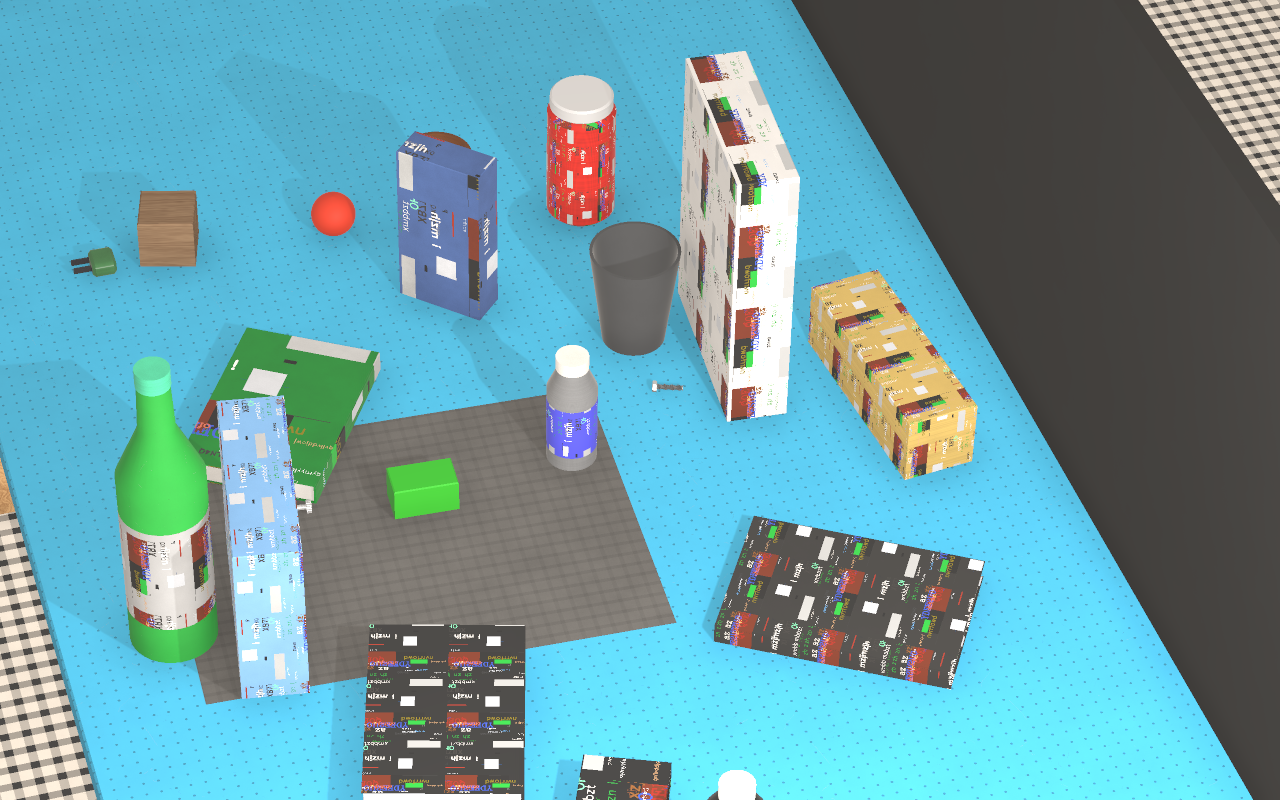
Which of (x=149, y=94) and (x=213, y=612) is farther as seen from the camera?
(x=149, y=94)

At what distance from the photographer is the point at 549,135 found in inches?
146.96

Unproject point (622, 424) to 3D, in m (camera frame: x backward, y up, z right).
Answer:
(-3.577, -0.022, -0.016)

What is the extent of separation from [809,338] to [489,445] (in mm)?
330

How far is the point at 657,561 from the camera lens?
344.3 centimetres

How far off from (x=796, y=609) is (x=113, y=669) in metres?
0.587

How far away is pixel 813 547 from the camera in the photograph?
3.432 metres

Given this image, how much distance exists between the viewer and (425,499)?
3.469 metres

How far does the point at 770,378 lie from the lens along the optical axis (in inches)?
140.08

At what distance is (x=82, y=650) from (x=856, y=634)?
0.663m

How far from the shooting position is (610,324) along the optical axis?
3.628 metres

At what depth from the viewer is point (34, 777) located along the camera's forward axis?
422.5 centimetres

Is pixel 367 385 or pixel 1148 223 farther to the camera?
pixel 367 385

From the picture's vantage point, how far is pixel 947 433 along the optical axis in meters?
3.510

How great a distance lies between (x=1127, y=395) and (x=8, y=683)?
1519 millimetres

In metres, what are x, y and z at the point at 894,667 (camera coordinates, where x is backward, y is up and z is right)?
(-3.333, -0.228, 0.217)

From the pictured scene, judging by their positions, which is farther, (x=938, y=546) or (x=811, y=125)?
(x=811, y=125)
